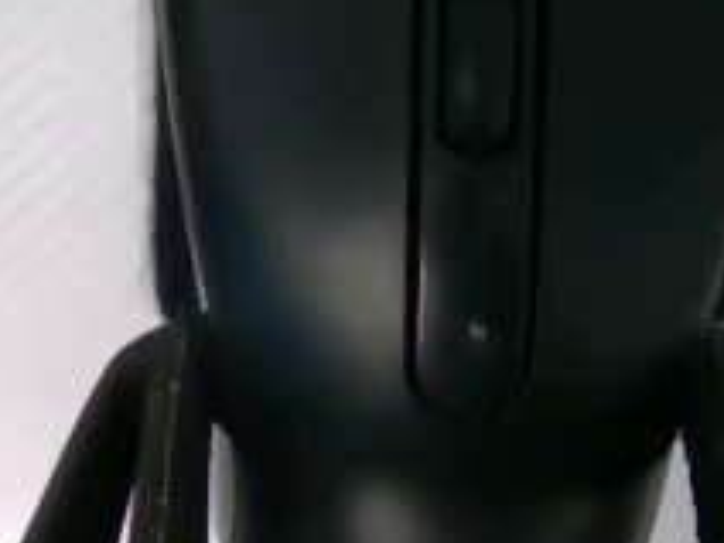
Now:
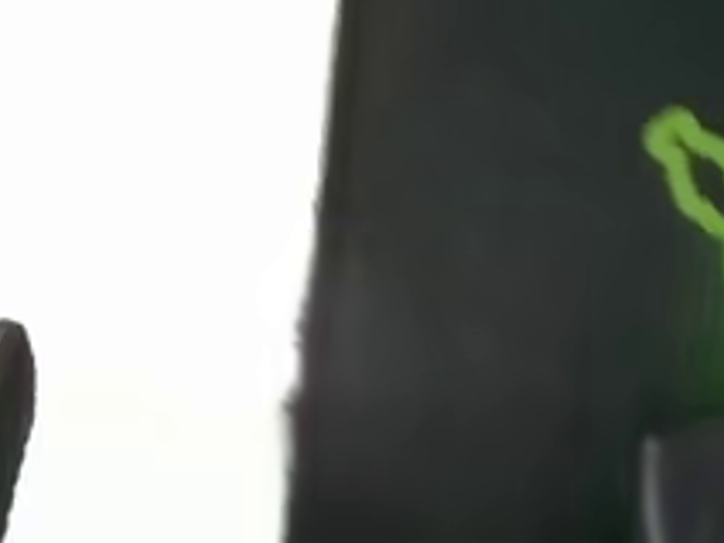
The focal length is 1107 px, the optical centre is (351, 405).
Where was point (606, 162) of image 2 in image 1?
out of view
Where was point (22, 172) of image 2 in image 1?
out of view
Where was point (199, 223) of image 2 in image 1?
out of view
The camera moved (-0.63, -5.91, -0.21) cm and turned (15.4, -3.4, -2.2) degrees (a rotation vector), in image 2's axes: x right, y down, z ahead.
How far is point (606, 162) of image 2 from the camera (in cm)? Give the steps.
Match in image 1: out of view, so can't triangulate
Estimated depth ≈ 19.2 cm
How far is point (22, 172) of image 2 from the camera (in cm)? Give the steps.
Match in image 1: out of view, so can't triangulate
Estimated depth ≈ 19.1 cm
